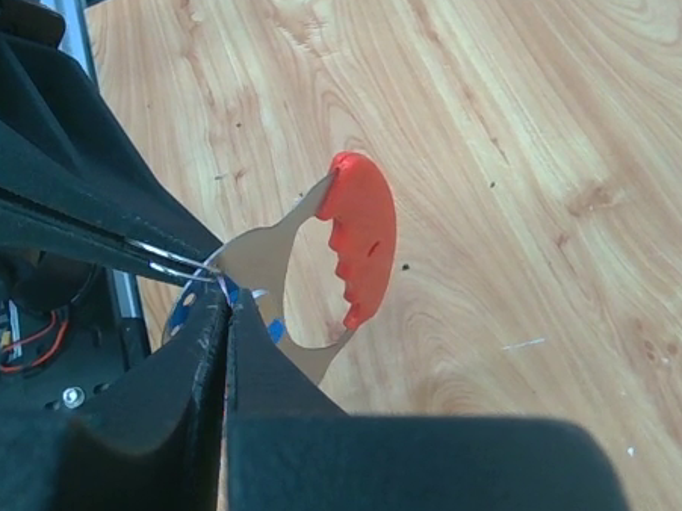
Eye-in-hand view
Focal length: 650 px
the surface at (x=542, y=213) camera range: 40.2 centimetres.
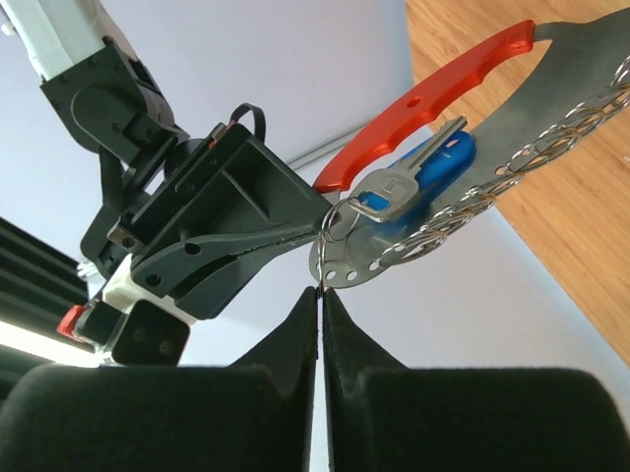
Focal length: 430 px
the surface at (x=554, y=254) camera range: 70.7 centimetres.
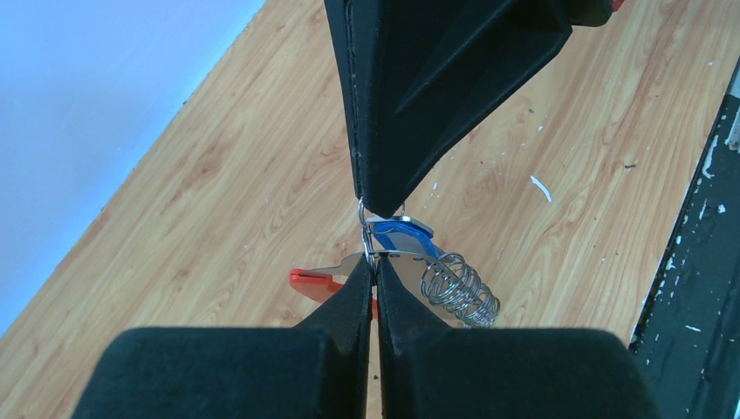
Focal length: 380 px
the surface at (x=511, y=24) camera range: 11.2 centimetres.
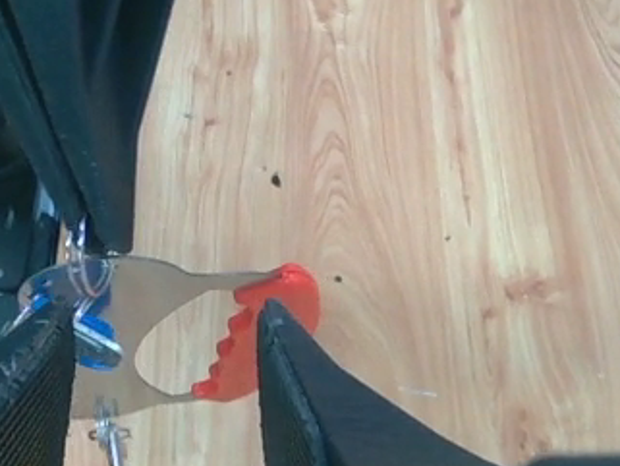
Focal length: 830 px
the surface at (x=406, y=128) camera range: 55.5 centimetres.
